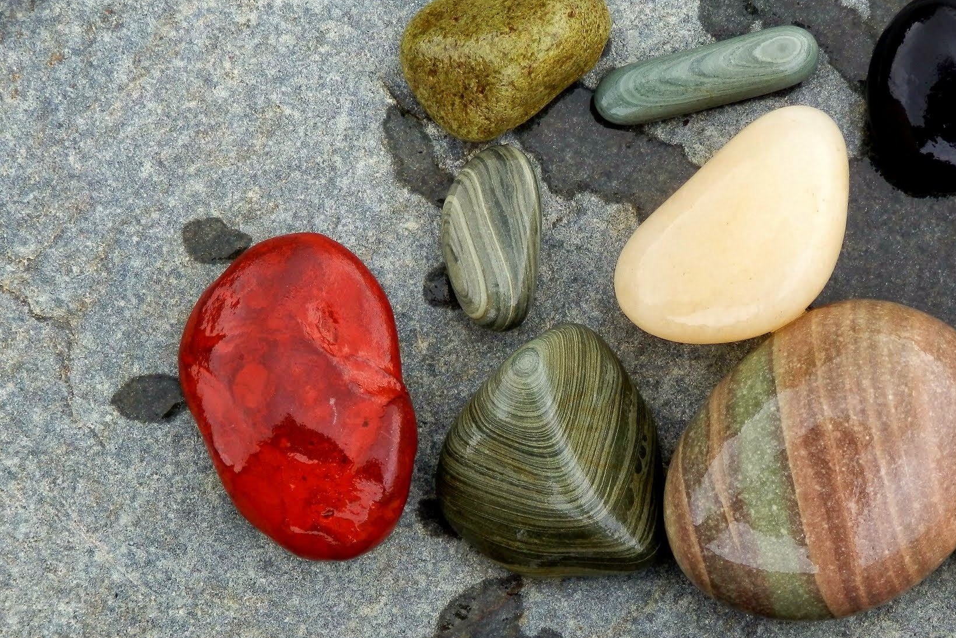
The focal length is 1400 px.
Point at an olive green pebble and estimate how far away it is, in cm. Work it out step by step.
Location: (556, 462)
Edge pixels: (543, 333), (567, 575)
Size in pixels = √((567 - 543)² + (575 - 333)²) = 243 px
Actual size ≈ 4.2 cm
Distance from the camera = focal length × actual size / size in pixels = 1400 × 4.2 / 243 = 24.2 cm
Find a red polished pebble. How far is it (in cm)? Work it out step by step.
Location: (303, 396)
Edge pixels: (266, 241), (340, 559)
Size in pixels = √((340 - 266)² + (559 - 241)²) = 326 px
Actual size ≈ 5.6 cm
Distance from the camera = focal length × actual size / size in pixels = 1400 × 5.6 / 326 = 24.0 cm
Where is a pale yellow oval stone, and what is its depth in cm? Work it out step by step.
Location: (743, 235)
Edge pixels: (648, 331), (841, 132)
Size in pixels = √((841 - 648)² + (331 - 132)²) = 277 px
Actual size ≈ 4.7 cm
Distance from the camera = focal length × actual size / size in pixels = 1400 × 4.7 / 277 = 23.8 cm
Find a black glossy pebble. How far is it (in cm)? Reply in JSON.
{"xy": [951, 101], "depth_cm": 24.6}
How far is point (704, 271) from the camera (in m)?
0.238
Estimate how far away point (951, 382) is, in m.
0.236
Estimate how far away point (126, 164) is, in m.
0.260
